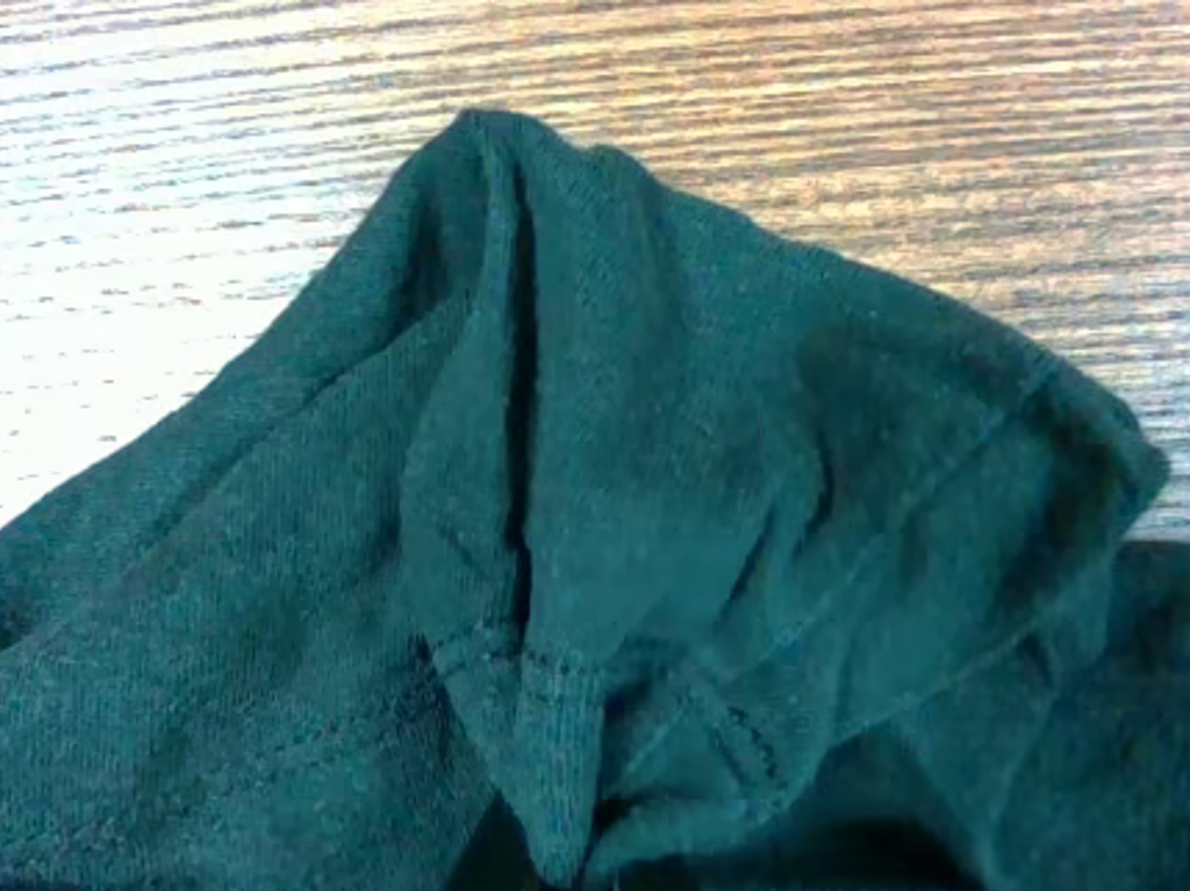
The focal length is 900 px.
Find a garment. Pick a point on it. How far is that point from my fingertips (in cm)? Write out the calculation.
Where the fingertips would meet: at (571, 819), depth ≈ 9.5 cm
Garment: at (619, 531), depth ≈ 9.1 cm
Forward = object depth − fingertip depth = 9.1 − 9.5 = -0.4 cm
Right of the fingertips ≈ 0.5 cm
Down from the fingertips ≈ -3.1 cm
Total distance = √(forward² + right² + down²) = √((-0.4)² + 0.5² + (-3.1)²) = 3.2 cm
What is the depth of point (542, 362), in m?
0.09
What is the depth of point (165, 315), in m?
0.11
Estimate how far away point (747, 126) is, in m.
0.10
